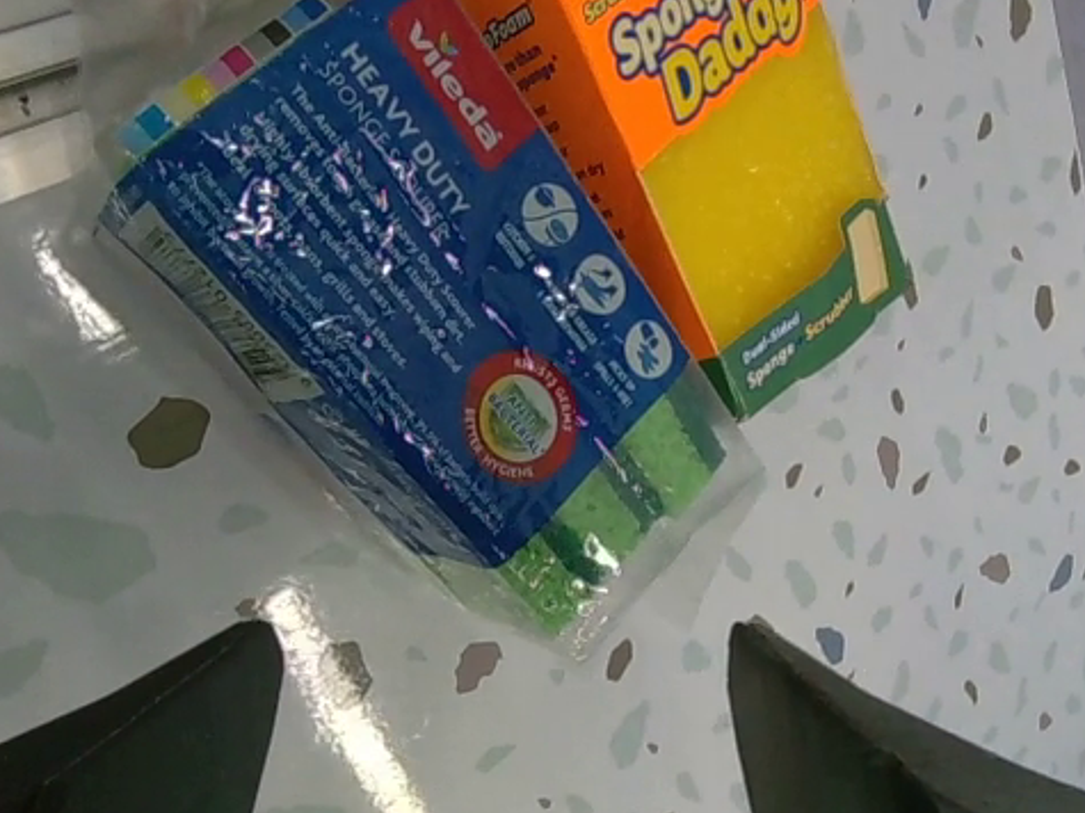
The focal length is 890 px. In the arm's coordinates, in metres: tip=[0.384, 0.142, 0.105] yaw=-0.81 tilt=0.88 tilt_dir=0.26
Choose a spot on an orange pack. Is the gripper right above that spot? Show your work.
Orange pack: at (679, 69)
Spot straight below the gripper: (329, 557)
Error right in the image ~ 0.055 m
Error up in the image ~ 0.108 m
Image right, in the arm's axes = (cos(yaw), sin(yaw)) = (cos(-0.81), sin(-0.81)) = (0.689, -0.724)
Image up, in the arm's axes = (-sin(yaw), cos(yaw)) = (0.724, 0.689)
Move = error right * image right + error up * image up = 0.055 * (0.689, -0.724) + 0.108 * (0.724, 0.689) = (0.116, 0.035) m
Goal = tip + move = (0.384, 0.142) + (0.116, 0.035) = (0.500, 0.177) m
Distance to move = sqrt(0.116**2 + 0.035**2) = 0.121 m
Lined up (within 0.02 m)? 0.121 >= 0.02, so no
